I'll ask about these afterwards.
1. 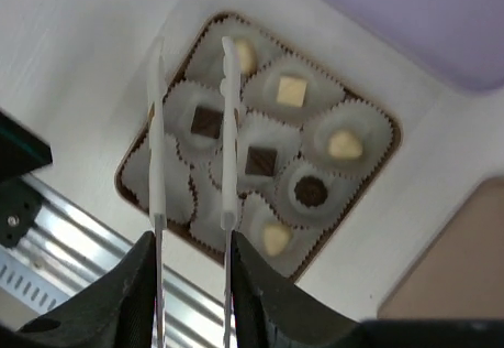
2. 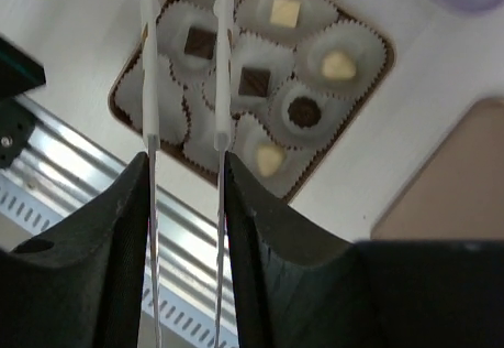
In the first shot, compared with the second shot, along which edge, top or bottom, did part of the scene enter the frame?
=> top
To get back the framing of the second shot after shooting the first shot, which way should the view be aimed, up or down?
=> down
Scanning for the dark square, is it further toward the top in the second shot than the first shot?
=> yes
